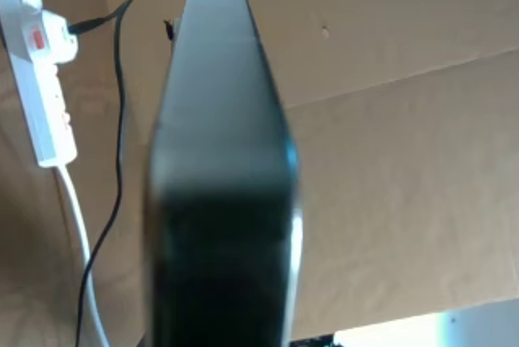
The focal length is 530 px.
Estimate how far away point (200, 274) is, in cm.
5.1
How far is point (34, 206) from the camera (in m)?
0.51
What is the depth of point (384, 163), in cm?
91.7
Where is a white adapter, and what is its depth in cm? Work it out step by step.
Location: (39, 39)
Endpoints: (14, 71), (75, 54)
Size in the image = sqrt((75 - 14)**2 + (71 - 54)**2) = 63 px
Real size ~ 6.4 cm
Depth = focal length * real size / size in the image = 530 * 6.4 / 63 = 53.8 cm
